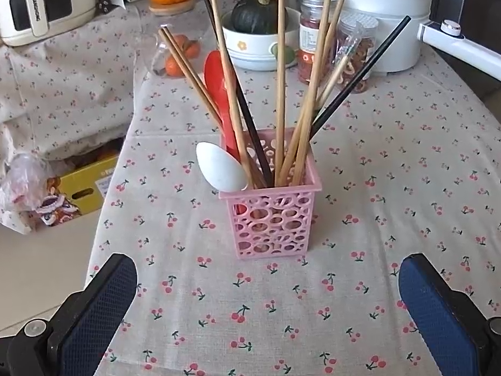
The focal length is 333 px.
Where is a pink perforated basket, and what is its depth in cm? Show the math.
Pixel: (275, 213)
Opposite edges: (231, 226), (314, 201)
Size in the image = sqrt((314 - 231)^2 + (226 - 201)^2) = 87 px
True size ≈ 7.4 cm
Distance = focal length * true size / size in the image = 333 * 7.4 / 87 = 28.3 cm
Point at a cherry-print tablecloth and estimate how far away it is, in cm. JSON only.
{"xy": [334, 340], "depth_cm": 25.5}
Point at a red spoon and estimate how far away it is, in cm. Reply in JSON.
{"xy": [218, 92], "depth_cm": 27.8}
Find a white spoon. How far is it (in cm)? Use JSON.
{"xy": [221, 167], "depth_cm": 21.6}
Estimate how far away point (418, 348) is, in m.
0.240
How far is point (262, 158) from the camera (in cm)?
29.8
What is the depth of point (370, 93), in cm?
52.1
